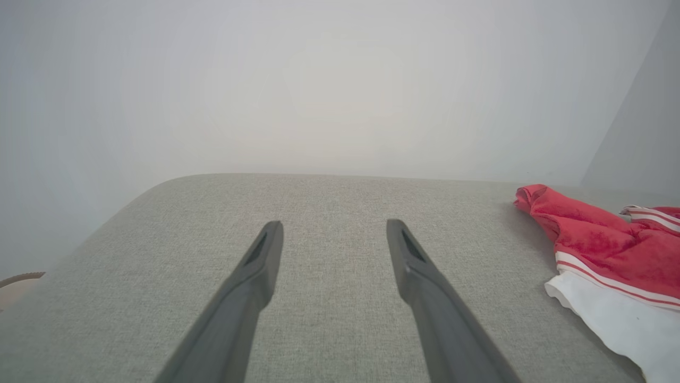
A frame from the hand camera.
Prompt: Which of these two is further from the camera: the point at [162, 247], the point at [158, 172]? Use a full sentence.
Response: In terms of distance to the camera, between the point at [162, 247] and the point at [158, 172] the larger belongs to the point at [158, 172].

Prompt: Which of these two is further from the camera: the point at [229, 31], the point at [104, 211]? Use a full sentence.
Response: In terms of distance to the camera, between the point at [229, 31] and the point at [104, 211] the larger belongs to the point at [104, 211].

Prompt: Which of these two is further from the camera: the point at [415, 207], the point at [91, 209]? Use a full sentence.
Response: In terms of distance to the camera, between the point at [415, 207] and the point at [91, 209] the larger belongs to the point at [91, 209].

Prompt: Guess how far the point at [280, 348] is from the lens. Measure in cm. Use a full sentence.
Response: The distance between the lens and the point at [280, 348] is 20.0 cm.

